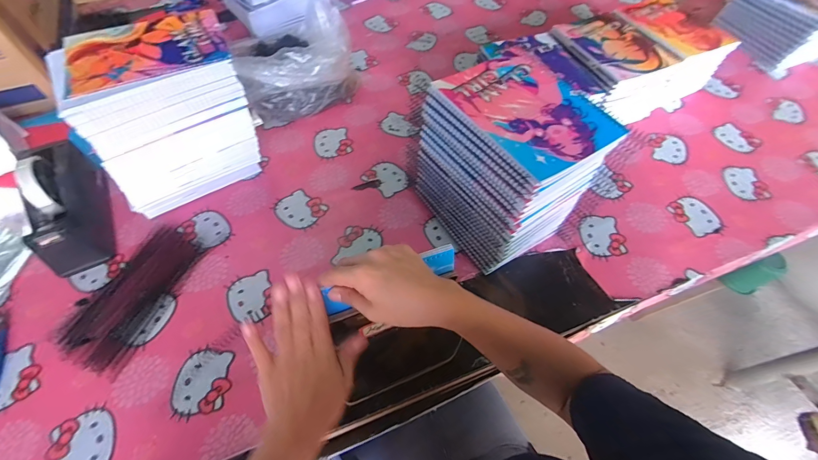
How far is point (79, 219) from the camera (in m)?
0.522
